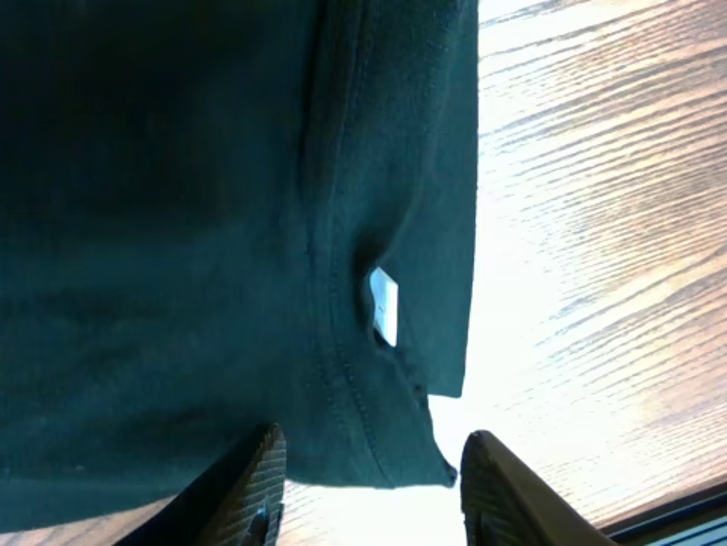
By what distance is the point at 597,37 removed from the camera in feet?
0.532

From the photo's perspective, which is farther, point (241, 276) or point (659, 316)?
point (659, 316)

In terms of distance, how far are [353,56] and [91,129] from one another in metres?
0.082

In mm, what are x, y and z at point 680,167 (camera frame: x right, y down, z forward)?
(128, -42, 193)

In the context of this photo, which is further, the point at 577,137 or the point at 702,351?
the point at 702,351

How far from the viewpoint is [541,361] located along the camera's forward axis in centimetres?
23.7

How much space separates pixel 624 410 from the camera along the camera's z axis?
10.51 inches

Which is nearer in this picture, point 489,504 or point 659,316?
point 489,504

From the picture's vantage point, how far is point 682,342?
246 millimetres

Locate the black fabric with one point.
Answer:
[118, 228]

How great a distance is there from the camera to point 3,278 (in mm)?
161

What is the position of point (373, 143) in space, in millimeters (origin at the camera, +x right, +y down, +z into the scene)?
(3, -43, 164)

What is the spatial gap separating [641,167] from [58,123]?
0.673 feet

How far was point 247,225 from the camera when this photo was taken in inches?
6.77

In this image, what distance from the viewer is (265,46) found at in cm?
14.8

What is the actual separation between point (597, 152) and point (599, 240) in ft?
0.130

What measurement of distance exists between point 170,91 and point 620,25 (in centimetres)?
14.7

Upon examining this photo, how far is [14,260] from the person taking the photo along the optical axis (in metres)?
0.158
